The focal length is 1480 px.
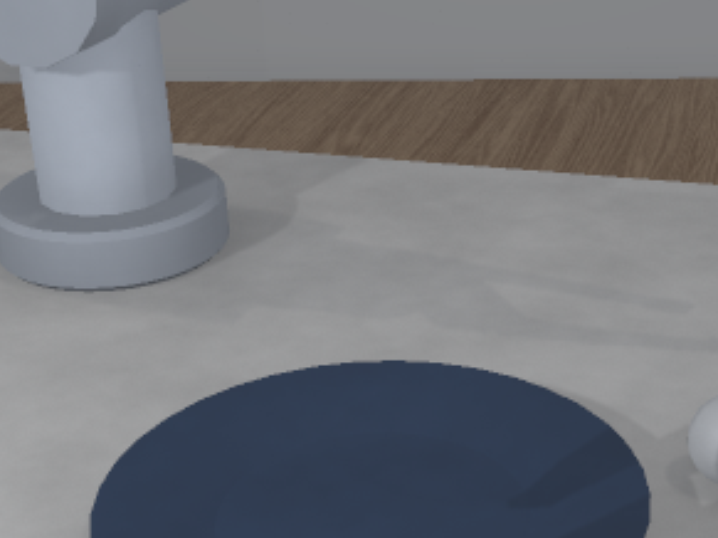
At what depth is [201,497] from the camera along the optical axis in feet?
2.025

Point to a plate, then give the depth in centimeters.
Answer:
(371, 517), 60.2 centimeters

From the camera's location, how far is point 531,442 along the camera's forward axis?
2.091 ft

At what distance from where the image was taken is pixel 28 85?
814 mm

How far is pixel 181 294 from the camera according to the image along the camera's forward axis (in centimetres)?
81.3
